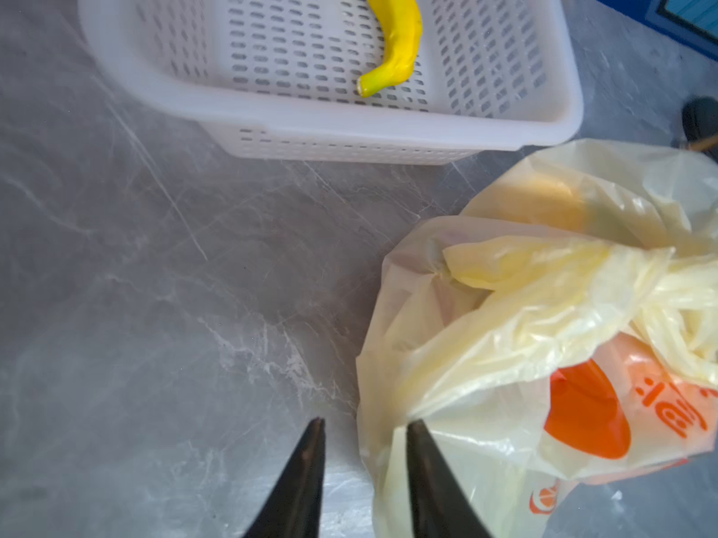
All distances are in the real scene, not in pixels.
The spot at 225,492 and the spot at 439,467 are 6.8 in apart.
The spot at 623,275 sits 4.5 in from the camera.
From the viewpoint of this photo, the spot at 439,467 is 2.8 in away.
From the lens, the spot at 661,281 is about 4.9 in away.
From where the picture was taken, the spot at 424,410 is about 4.2 in away.
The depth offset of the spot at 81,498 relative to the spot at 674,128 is -10.0 in.
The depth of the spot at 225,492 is 7.4 in.
